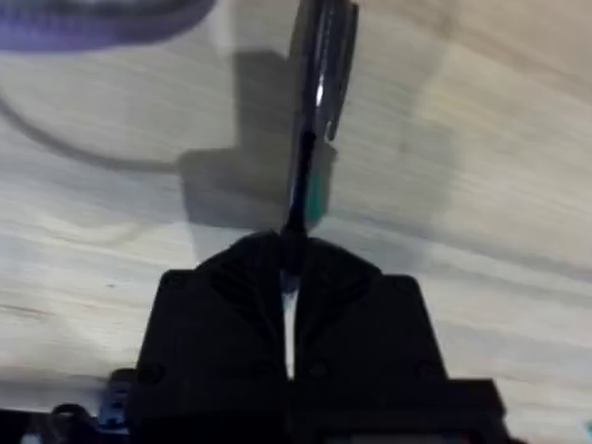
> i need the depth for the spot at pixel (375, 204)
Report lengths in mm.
about 210 millimeters
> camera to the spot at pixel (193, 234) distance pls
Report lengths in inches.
about 8.3 inches
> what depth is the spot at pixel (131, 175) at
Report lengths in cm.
about 18.4 centimeters
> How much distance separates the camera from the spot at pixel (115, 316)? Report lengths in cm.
about 24.5 centimeters
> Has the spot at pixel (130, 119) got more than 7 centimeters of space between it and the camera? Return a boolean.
true
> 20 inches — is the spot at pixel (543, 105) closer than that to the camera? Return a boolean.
true
